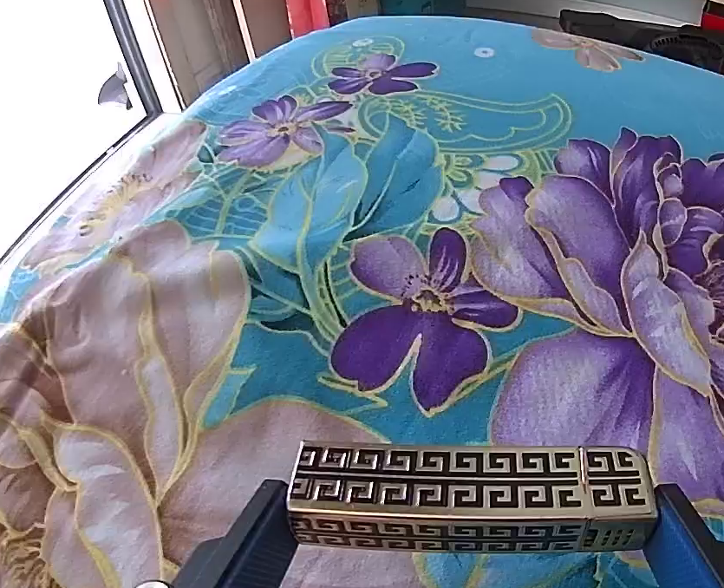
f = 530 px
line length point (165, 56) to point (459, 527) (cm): 140.4
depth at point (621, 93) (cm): 26.7
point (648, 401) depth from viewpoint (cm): 14.8
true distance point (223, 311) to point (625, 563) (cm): 15.8
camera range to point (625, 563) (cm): 11.7
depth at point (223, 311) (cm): 19.4
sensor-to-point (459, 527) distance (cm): 9.7
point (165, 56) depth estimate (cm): 121.4
